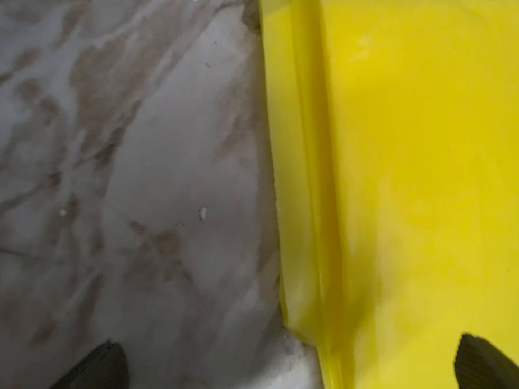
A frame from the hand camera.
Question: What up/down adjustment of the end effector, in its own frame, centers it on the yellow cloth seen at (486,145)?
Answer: The up/down move of the end effector in its own frame that lines it up with the yellow cloth seen at (486,145) is 3.0 centimetres up.

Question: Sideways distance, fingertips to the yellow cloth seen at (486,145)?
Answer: 7.3 centimetres right to line up with the yellow cloth.

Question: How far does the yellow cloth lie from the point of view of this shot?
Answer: Somewhere near 13.5 centimetres.

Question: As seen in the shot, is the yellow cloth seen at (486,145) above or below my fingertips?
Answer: The yellow cloth seen at (486,145) appears above the fingertips in the shot.

